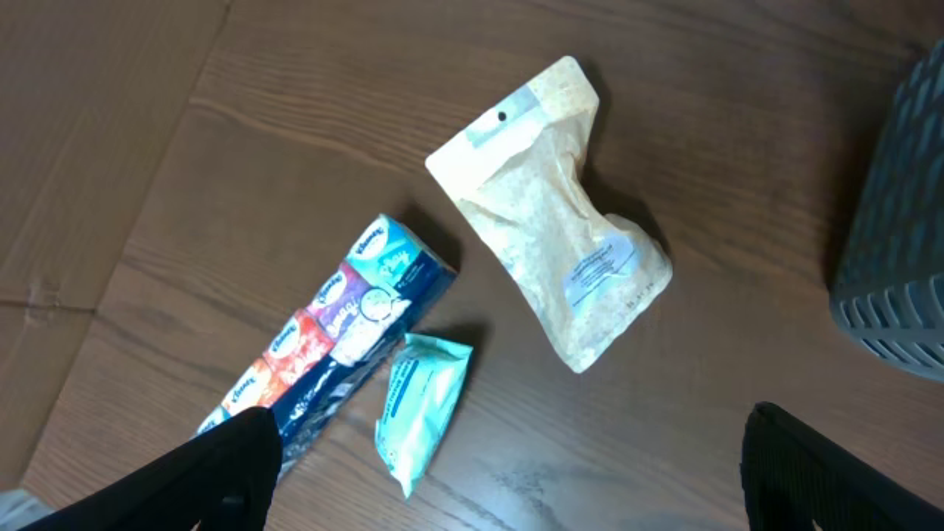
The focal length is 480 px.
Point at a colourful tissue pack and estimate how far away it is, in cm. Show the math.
Position in the image: (339, 337)
Opposite edges: (290, 320), (362, 383)
Size in the image = √((362 − 290)² + (383 − 320)²) = 96 px
Real size ≈ 8.2 cm
Distance from the camera = focal length × real size / size in the image = 480 × 8.2 / 96 = 41.0 cm
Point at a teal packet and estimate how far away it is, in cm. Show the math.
Position in the image: (431, 362)
Opposite edges: (397, 479), (437, 339)
Size in the image = √((437 − 397)² + (479 − 339)²) = 146 px
Real size ≈ 11.4 cm
Distance from the camera = focal length × real size / size in the image = 480 × 11.4 / 146 = 37.5 cm
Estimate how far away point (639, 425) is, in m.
0.378
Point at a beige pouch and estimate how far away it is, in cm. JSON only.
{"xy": [587, 266], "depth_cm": 36.0}
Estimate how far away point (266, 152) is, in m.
0.510
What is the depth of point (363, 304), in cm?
38.6
